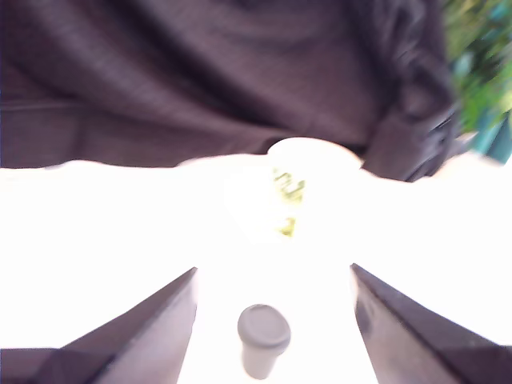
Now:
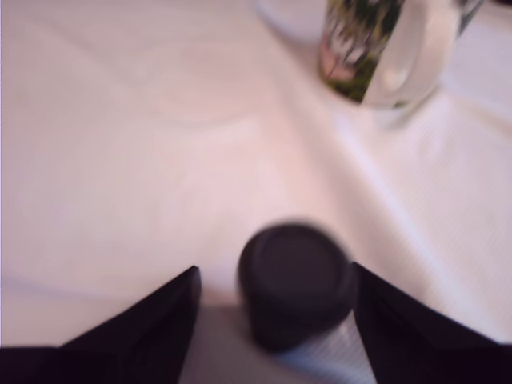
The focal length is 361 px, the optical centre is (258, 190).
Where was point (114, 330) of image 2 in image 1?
on the gripper
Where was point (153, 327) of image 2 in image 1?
on the gripper
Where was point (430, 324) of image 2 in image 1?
on the gripper
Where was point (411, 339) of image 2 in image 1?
on the gripper
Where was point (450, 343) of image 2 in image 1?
on the gripper
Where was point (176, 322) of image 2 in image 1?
on the gripper
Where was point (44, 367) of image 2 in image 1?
on the gripper
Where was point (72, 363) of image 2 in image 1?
on the gripper
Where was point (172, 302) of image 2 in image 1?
on the gripper
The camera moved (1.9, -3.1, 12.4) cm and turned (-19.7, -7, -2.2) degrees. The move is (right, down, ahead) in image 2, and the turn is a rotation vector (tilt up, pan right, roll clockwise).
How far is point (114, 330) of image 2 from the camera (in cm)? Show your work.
Match in image 1: it moves with the camera, so can't triangulate
Depth ≈ 8.8 cm
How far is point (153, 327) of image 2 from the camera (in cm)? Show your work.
Match in image 1: it moves with the camera, so can't triangulate
Depth ≈ 9.2 cm
